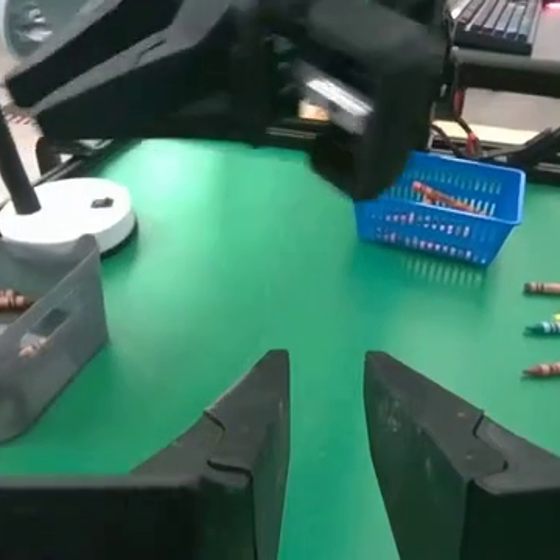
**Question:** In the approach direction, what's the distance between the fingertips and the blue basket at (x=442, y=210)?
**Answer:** 34.0 centimetres

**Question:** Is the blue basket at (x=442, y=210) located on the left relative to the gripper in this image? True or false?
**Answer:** false

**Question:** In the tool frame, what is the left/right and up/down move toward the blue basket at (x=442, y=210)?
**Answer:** 12.8 centimetres to the right, then 3.4 centimetres down

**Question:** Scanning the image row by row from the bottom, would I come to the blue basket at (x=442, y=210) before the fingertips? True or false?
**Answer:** false

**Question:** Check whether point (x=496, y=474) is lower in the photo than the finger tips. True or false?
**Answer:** true

